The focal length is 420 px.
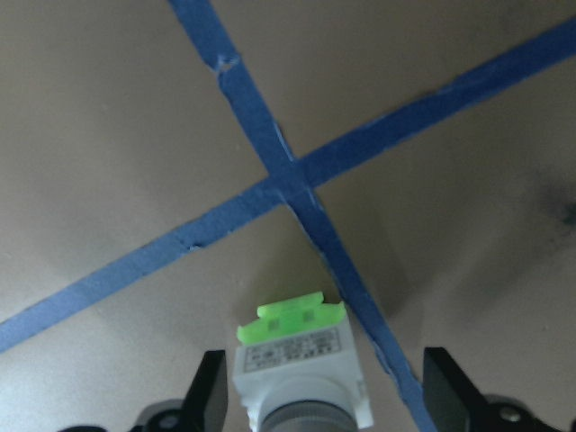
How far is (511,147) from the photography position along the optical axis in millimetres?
134

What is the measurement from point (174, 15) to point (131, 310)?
9.8 cm

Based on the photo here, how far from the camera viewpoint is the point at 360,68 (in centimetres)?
12.3

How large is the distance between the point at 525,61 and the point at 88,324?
0.552 feet

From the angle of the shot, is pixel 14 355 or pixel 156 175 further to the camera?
pixel 14 355

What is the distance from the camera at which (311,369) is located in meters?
0.116

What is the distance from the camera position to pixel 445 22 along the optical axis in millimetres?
120

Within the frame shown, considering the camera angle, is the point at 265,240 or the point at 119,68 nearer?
the point at 119,68

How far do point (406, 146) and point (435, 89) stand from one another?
1.9 cm

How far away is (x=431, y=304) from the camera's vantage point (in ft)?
0.501

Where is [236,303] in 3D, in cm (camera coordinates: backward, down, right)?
(-14.9, 3.2, -2.0)

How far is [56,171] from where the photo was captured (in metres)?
0.129

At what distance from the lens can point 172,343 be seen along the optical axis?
153 mm

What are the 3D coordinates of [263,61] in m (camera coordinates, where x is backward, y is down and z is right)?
(-0.122, -0.044, -0.009)

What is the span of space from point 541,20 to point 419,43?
3.6 centimetres

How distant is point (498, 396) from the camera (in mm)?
161

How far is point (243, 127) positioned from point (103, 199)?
0.167 ft

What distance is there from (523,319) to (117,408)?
160 millimetres

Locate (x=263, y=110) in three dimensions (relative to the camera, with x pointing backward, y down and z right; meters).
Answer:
(-0.126, -0.031, -0.009)

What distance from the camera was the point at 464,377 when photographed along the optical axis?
12.6cm
